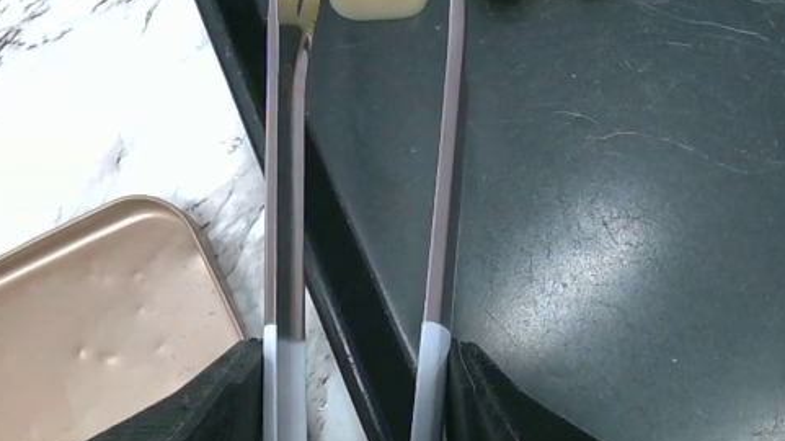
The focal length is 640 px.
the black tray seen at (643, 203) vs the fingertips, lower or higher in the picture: Higher.
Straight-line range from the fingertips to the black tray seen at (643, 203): 4 inches.
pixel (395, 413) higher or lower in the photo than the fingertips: Lower.
